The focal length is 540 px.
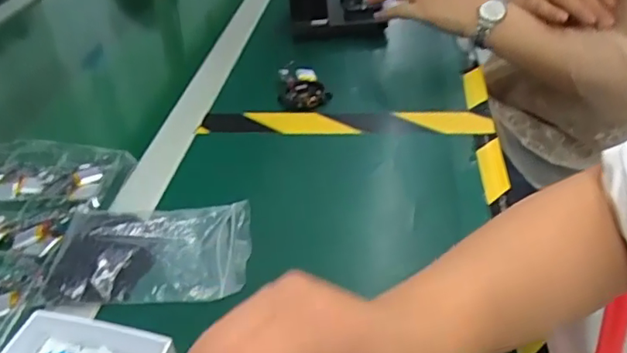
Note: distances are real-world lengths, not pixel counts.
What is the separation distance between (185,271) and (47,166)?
0.752 feet

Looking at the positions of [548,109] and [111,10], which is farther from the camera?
[111,10]

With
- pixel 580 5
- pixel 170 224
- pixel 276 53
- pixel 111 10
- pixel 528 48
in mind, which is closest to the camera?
pixel 170 224

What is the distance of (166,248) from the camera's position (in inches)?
16.33

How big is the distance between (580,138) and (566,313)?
18.17 inches

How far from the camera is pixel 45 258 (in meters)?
0.42

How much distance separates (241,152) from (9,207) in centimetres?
21.9

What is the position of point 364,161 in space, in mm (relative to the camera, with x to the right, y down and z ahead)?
(55, -16, 585)

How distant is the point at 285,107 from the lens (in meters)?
0.60

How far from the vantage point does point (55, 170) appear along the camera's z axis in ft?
1.70

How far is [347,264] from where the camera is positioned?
0.71 meters

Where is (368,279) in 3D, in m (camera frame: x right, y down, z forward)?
(0.073, 0.138, 0.726)

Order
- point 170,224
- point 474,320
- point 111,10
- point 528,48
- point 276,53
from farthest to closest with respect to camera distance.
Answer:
point 111,10
point 528,48
point 276,53
point 170,224
point 474,320

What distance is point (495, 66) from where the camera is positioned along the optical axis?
76.7 centimetres

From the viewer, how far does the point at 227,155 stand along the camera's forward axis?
57.1cm

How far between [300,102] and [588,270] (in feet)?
1.14

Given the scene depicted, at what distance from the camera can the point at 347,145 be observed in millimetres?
560

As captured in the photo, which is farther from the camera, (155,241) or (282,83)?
(282,83)

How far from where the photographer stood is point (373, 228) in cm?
67.9

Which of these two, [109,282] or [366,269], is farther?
[366,269]

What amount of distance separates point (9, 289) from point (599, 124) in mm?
678

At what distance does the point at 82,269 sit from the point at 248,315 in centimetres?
24.1

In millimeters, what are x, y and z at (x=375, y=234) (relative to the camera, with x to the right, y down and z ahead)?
(78, 73, 686)
